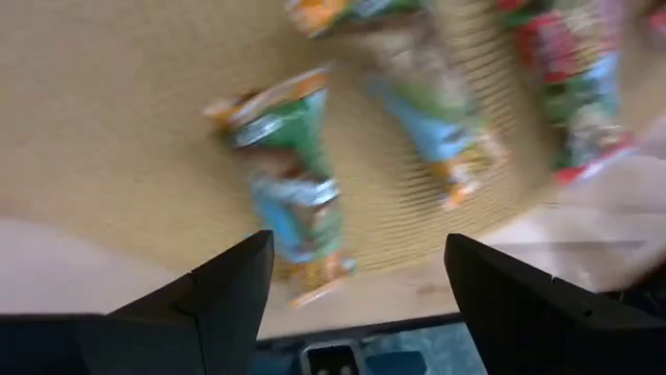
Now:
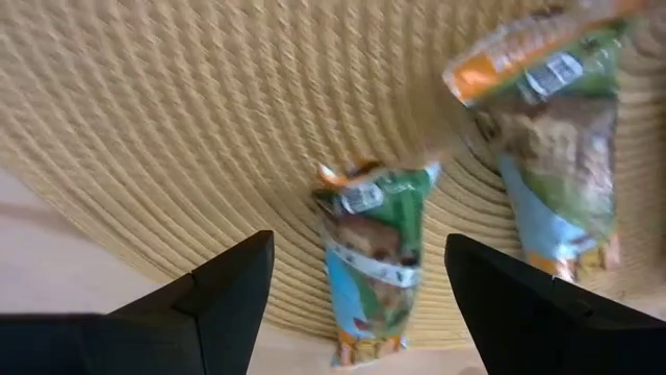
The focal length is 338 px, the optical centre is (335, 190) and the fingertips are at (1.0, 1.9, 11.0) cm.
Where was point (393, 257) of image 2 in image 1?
[302, 176]
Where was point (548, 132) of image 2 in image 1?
[393, 44]
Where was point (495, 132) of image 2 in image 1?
[351, 53]
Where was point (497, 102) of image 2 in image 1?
[342, 26]
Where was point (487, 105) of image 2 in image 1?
[333, 31]
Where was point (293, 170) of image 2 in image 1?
[196, 122]
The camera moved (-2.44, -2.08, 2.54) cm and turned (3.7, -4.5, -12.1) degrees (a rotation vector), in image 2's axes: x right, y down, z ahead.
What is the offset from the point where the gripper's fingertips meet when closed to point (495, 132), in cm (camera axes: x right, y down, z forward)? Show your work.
In image 1: (351, 53)
Lens distortion: small
Corrected for the turn = (351, 53) rotated by (-3.7, 4.5, 12.1) degrees = (403, 85)
Parallax in x = 403 − 495 = -92 px
Pixels from centre = 403 − 335 = 68 px
Depth = (focal length × move right − pixels from centre × move ahead) / parallax = (338 × (-2.44) − 68 × 2.54) / (-92) = (-824.72 − 172.72) / (-92) = -997.44 / (-92) = 10.8 cm
Right of the camera = (x − centre x) × depth / focal length = (495 − 335) × 10.8 / 338 = 5.1 cm
Down from the camera = (y − centre y) × depth / focal length = (132 − 190) × 10.8 / 338 = -1.9 cm
Offset = (right, down, depth) − fingertips = (5.1, -1.9, 10.8) − (1.0, 1.9, 11.0) = (4.1, -3.8, -0.2) cm
If I closed now, would that point be between the fingertips? no
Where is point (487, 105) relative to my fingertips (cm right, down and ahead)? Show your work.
In image 1: (333, 31)
Lens distortion: small
Corrected for the turn = (333, 31) rotated by (-3.7, 4.5, 12.1) degrees = (390, 62)
Parallax in x = 390 − 487 = -97 px
Pixels from centre = 390 − 335 = 55 px
Depth = (focal length × move right − pixels from centre × move ahead) / parallax = (338 × (-2.44) − 55 × 2.54) / (-97) = (-824.72 − 139.7) / (-97) = -964.42 / (-97) = 9.9 cm
Right of the camera = (x − centre x) × depth / focal length = (487 − 335) × 9.9 / 338 = 4.5 cm
Down from the camera = (y − centre y) × depth / focal length = (105 − 190) × 9.9 / 338 = -2.5 cm
Offset = (right, down, depth) − fingertips = (4.5, -2.5, 9.9) − (1.0, 1.9, 11.0) = (3.5, -4.4, -1.1) cm
If I closed now, would that point be between the fingertips? no
